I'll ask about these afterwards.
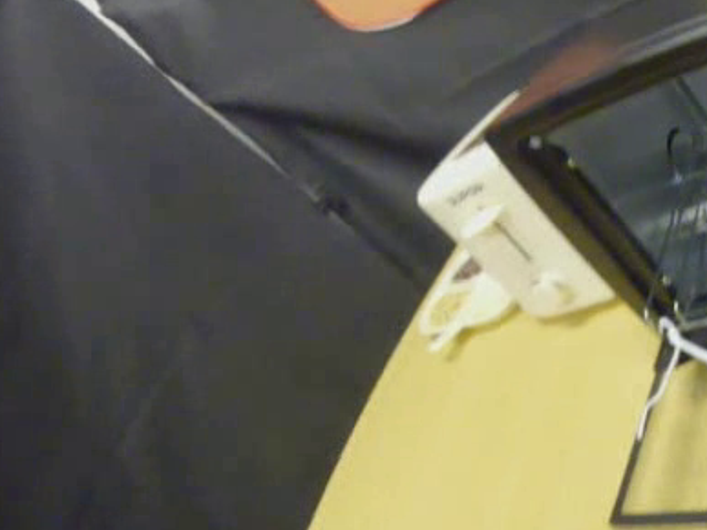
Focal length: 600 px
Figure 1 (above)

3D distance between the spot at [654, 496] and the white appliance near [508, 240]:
0.226 m
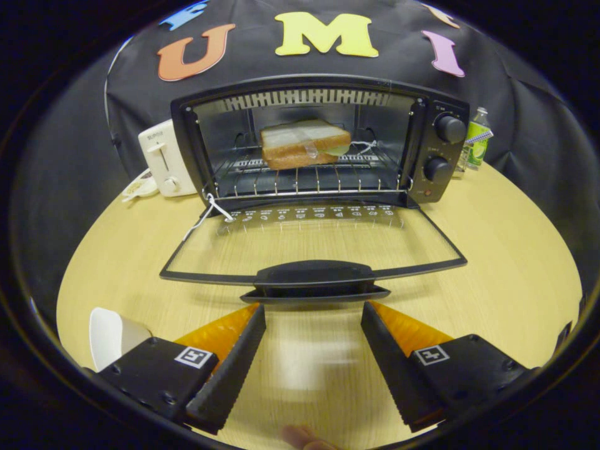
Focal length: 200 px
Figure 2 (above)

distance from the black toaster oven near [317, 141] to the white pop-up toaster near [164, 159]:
0.247 m
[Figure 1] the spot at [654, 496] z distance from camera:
0.241 m
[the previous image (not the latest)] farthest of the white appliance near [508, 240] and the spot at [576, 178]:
the white appliance near [508, 240]
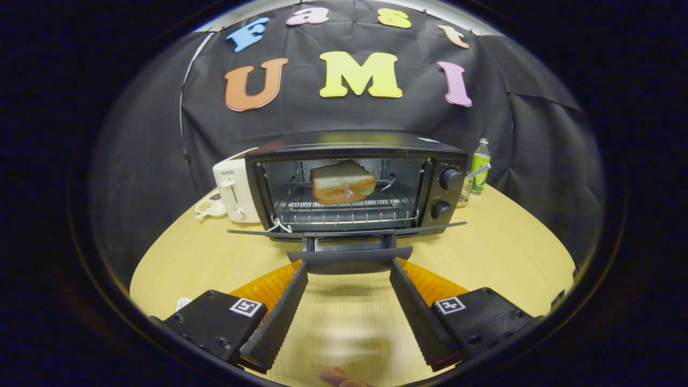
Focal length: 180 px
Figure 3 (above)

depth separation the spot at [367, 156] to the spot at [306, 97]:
0.376 m
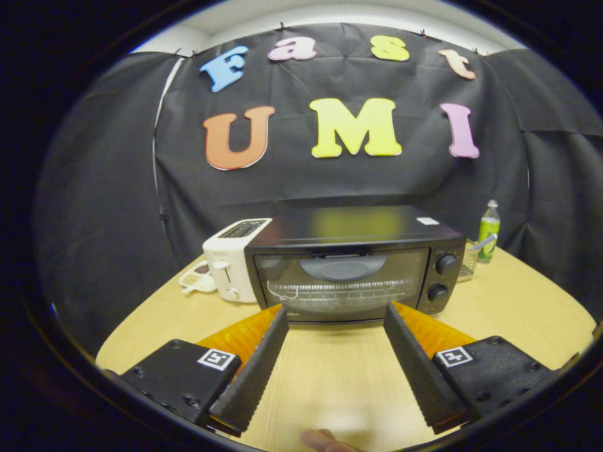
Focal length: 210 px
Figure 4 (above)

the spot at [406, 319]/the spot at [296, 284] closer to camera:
the spot at [406, 319]
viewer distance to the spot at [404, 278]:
0.255 m
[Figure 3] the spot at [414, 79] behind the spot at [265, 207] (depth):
0.312 m
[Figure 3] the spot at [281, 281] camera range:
0.109 m
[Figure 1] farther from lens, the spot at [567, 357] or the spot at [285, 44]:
the spot at [285, 44]
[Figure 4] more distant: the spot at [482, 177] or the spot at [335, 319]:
the spot at [482, 177]
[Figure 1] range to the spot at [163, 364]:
0.911 m
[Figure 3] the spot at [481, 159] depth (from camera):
0.415 m
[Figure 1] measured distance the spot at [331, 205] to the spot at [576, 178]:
0.799 m
